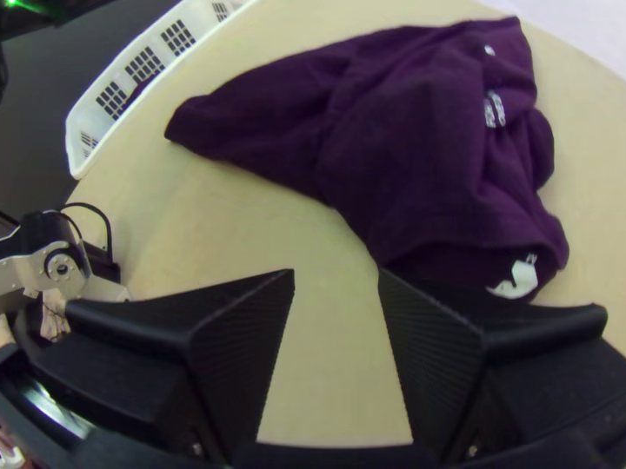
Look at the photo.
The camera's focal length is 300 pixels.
Check whether the distance from the camera to pixel 194,159 exceeds 20 cm.
(A) No
(B) Yes
(B)
How far back from the lens is pixel 379,44?
(A) 45.0 cm
(B) 25.6 cm
(C) 79.3 cm
(D) 139.6 cm
(B)
Can you tell how far pixel 95,175 is from the camera?
(A) 41.8 cm
(B) 59.1 cm
(A)
Pixel 342,27 — depth?
(A) 20.6 cm
(B) 36.4 cm
(B)
How far back from the lens is pixel 387,439?
(A) 28.8 cm
(B) 9.0 cm
(C) 19.5 cm
(D) 13.3 cm
(C)
quick q: pixel 503,191 under 7 cm from the cam?
(A) Yes
(B) No
(B)
In this picture, how far from the camera is pixel 83,228?
(A) 38.3 cm
(B) 114.4 cm
(C) 22.2 cm
(D) 66.2 cm
(A)
